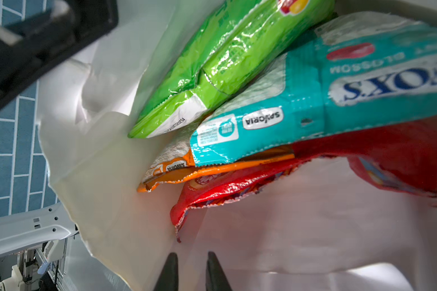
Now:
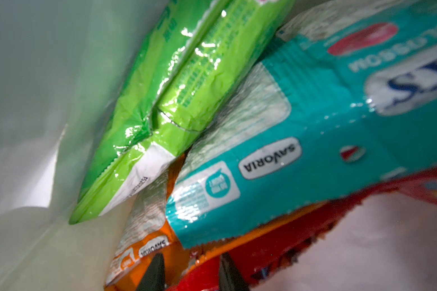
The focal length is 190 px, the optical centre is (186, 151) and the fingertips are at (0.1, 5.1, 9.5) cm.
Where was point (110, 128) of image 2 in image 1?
[169, 77]
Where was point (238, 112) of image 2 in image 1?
[254, 85]
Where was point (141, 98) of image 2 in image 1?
[194, 61]
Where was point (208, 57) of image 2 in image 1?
[243, 43]
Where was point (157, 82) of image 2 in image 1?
[207, 52]
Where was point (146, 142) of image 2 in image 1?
[190, 92]
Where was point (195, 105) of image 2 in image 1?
[228, 74]
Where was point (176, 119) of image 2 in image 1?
[213, 81]
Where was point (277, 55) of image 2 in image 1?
[297, 50]
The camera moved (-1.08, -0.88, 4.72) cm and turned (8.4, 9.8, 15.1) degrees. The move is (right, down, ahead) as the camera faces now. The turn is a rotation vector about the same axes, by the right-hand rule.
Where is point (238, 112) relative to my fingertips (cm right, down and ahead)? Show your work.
Match in image 1: (254, 85)
Lens distortion: small
Corrected for the turn = (254, 85) rotated by (-8.4, -9.8, -15.1) degrees = (203, 107)
Disparity in x = 203 - 238 = -35 px
Pixels from centre = 203 - 186 = 17 px
Depth = (focal length * move right - pixels from centre * move ahead) / disparity = (190 * (-1.08) - 17 * 4.72) / (-35) = (-205.2 - 80.24) / (-35) = -285.44 / (-35) = 8.2 cm
Right of the camera = (x - centre x) * depth / focal length = (238 - 186) * 8.2 / 190 = 2.2 cm
Down from the camera = (y - centre y) * depth / focal length = (112 - 151) * 8.2 / 190 = -1.7 cm
Offset = (right, down, depth) - fingertips = (2.2, -1.7, 8.2) - (0.1, 5.1, 9.5) = (2.1, -6.8, -1.3) cm
Between the fingers? no
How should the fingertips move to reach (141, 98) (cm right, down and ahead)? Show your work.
Match in image 1: (194, 61)
Lens distortion: small
Corrected for the turn = (194, 61) rotated by (-8.4, -9.8, -15.1) degrees = (143, 97)
Disparity in x = 143 - 141 = 2 px, too small to triangulate
Depth by eye: about 9.3 cm
Right of the camera: about -2.2 cm
Down from the camera: about -2.4 cm
Offset = (right, down, depth) - fingertips = (-2.2, -2.4, 9.3) - (0.1, 5.1, 9.5) = (-2.3, -7.5, -0.2) cm
Between the fingers? no
